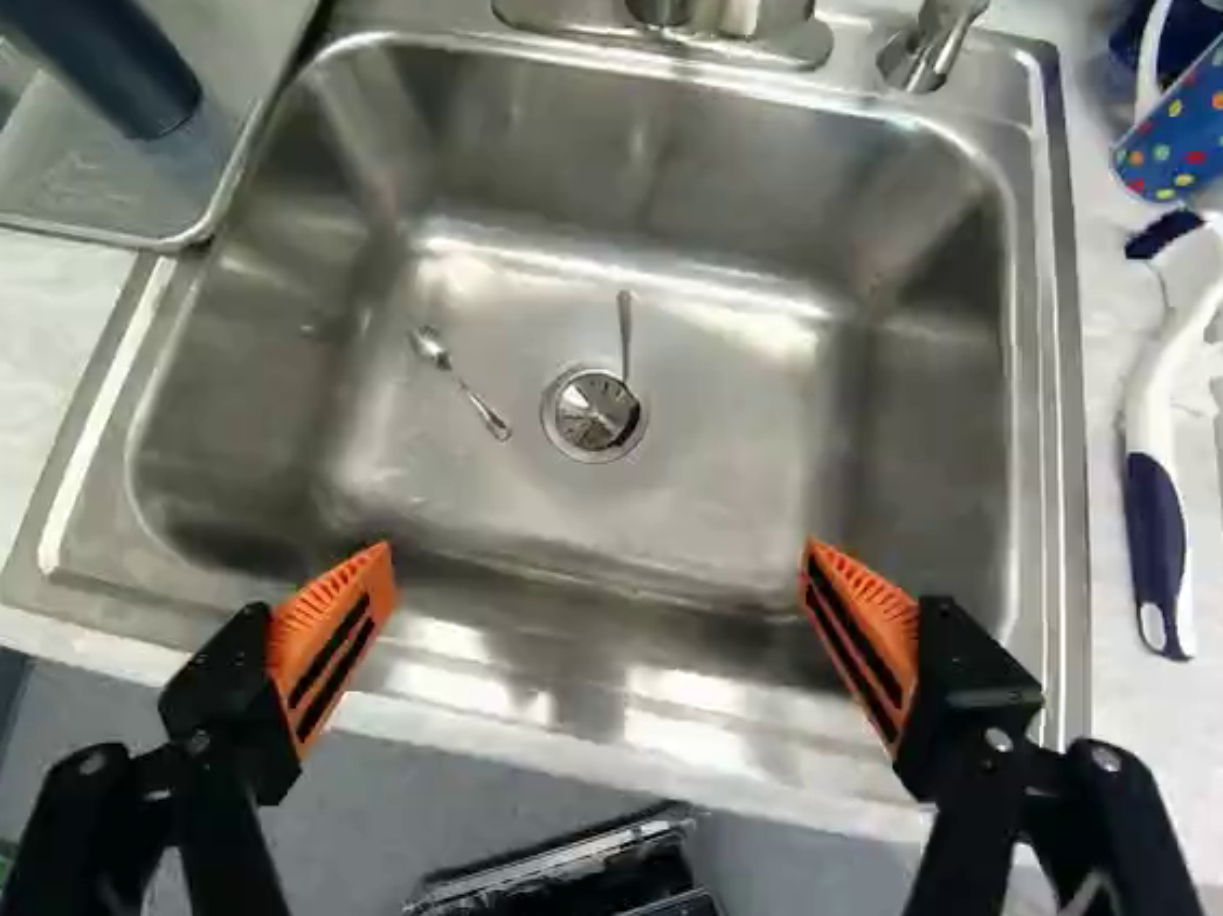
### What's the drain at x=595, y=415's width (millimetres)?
81 mm.

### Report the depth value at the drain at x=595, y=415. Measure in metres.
0.416 m.

